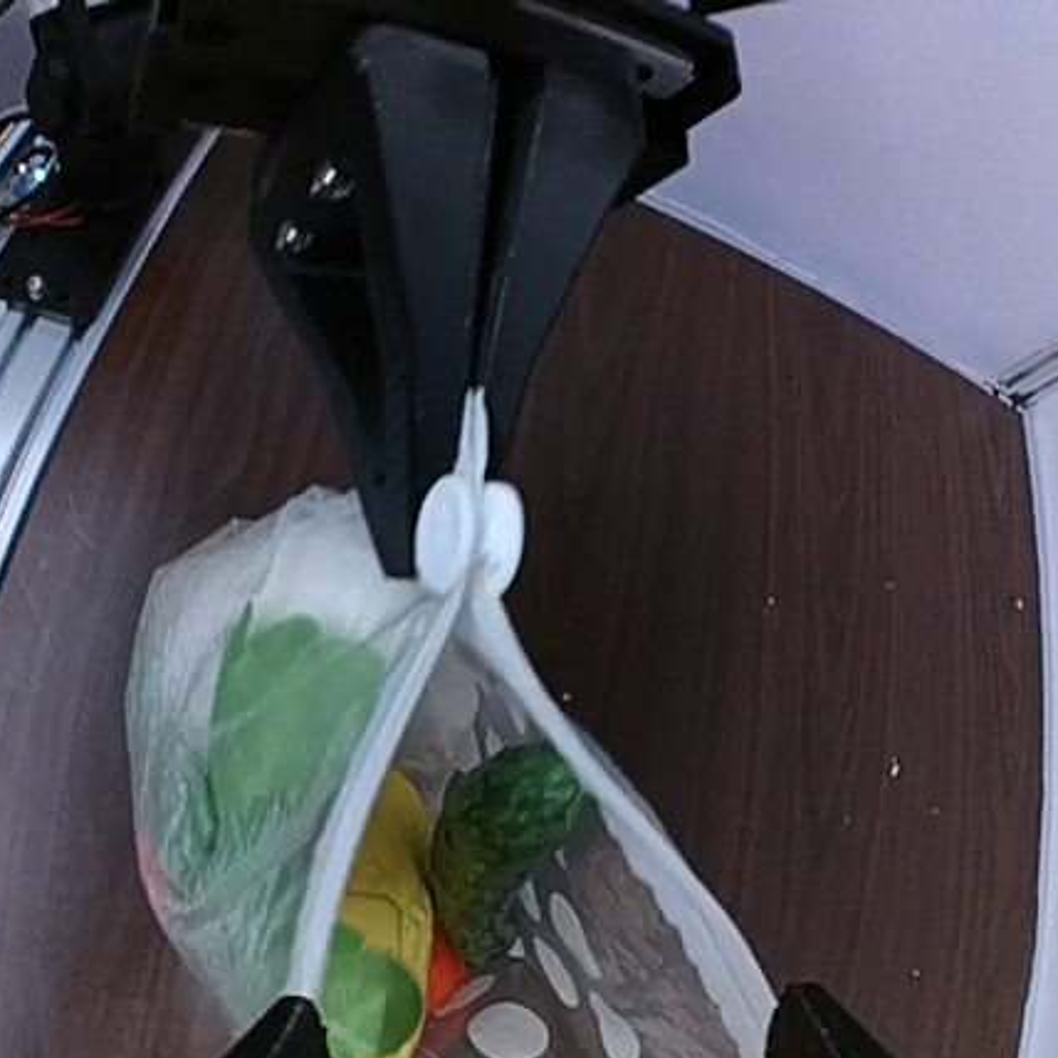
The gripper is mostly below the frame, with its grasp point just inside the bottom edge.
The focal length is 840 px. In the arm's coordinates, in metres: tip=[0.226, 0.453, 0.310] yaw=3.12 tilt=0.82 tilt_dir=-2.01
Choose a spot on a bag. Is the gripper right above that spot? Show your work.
Bag: at (302, 681)
Spot straight below the gripper: (288, 904)
Gap right in the image: about -0.026 m
Gap up in the image: about 0.052 m
Image right, in the arm's axes = (cos(yaw), sin(yaw)) = (cos(3.12), sin(3.12)) = (-1.000, 0.022)
Image up, in the arm's axes = (-sin(yaw), cos(yaw)) = (-0.022, -1.000)
Move = gap right * image right + gap up * image up = -0.026 * (-1.000, 0.022) + 0.052 * (-0.022, -1.000) = (0.025, -0.053) m
New position = tip + move = (0.226, 0.453) + (0.025, -0.053) = (0.251, 0.400) m
Distance to move = sqrt(0.025^2 + (-0.053)^2) = 0.059 m
Lined up (within 0.02 m)? 0.059 >= 0.02, so no
